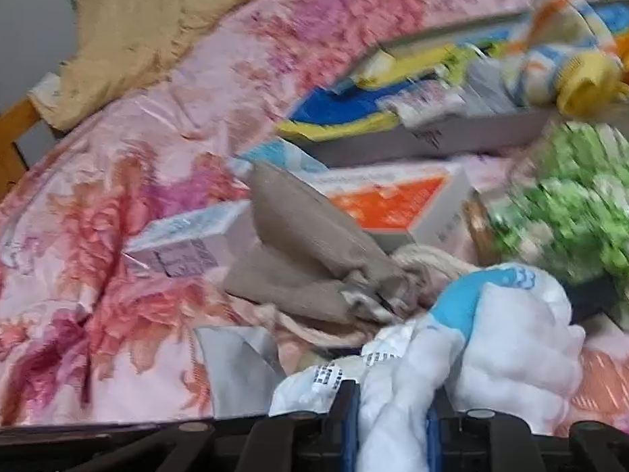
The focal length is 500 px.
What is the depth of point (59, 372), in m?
0.302
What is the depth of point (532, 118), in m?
0.349
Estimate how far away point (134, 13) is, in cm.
93.6
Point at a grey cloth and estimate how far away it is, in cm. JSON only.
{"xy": [313, 265], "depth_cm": 29.6}
